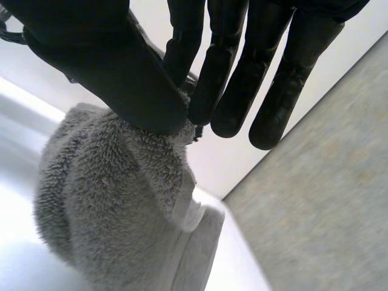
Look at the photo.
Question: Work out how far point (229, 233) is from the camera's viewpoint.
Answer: around 78.3 centimetres

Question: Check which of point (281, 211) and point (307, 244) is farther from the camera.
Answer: point (281, 211)

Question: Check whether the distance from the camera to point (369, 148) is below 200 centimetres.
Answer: yep

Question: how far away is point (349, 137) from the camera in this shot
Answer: around 72.5 centimetres

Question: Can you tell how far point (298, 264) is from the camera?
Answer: around 65.1 centimetres

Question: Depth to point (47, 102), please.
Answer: around 72.7 centimetres

